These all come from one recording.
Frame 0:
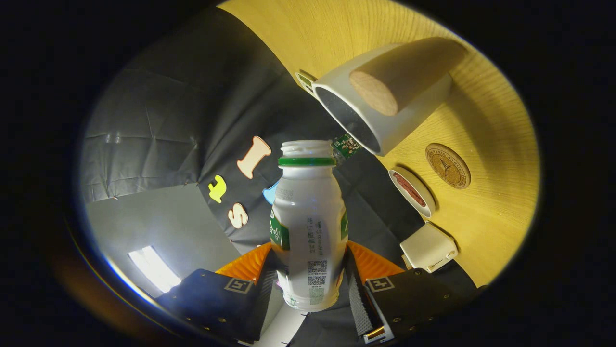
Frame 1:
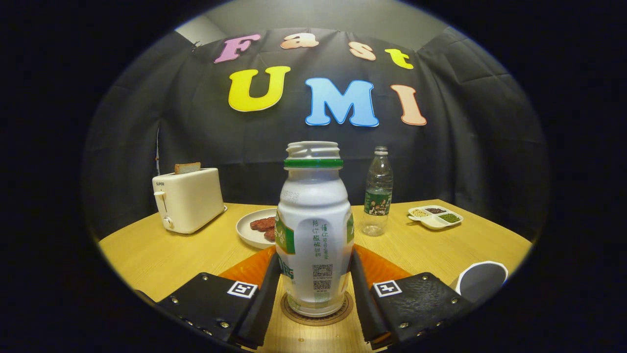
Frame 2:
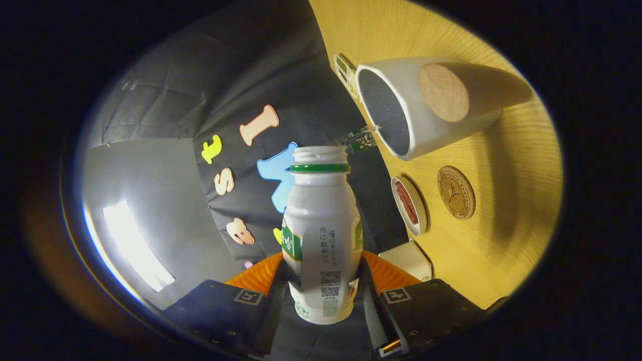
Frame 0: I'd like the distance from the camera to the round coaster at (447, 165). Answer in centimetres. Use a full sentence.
The distance from the camera to the round coaster at (447, 165) is 16.7 cm.
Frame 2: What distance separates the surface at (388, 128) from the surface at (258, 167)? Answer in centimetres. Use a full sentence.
distance from the surface at (388, 128) to the surface at (258, 167) is roughly 89.3 cm
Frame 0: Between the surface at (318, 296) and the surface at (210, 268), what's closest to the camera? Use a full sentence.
Weighing the surface at (318, 296) against the surface at (210, 268) for camera distance, the nearer is the surface at (318, 296).
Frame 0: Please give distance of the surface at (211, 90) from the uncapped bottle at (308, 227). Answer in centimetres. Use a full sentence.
The vector from the surface at (211, 90) to the uncapped bottle at (308, 227) has a length of 99.2 cm.
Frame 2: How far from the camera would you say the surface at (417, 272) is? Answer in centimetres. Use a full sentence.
The estimated depth of the surface at (417, 272) from the camera is 33.4 cm.
